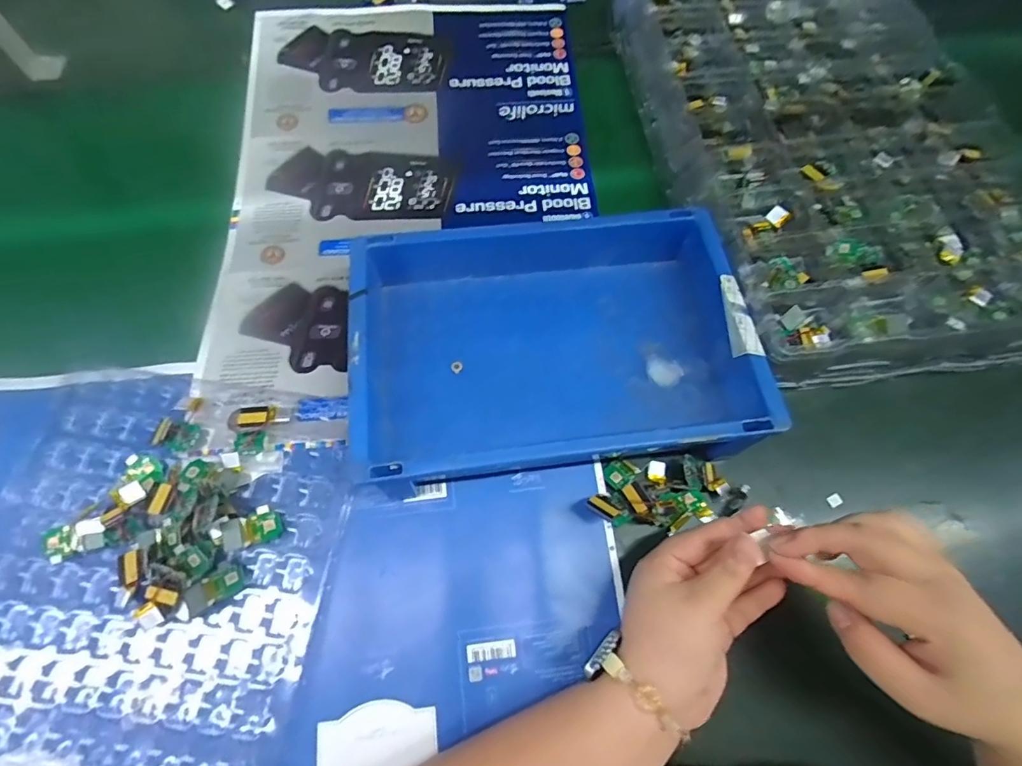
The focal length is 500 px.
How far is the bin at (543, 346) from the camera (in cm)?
41.6
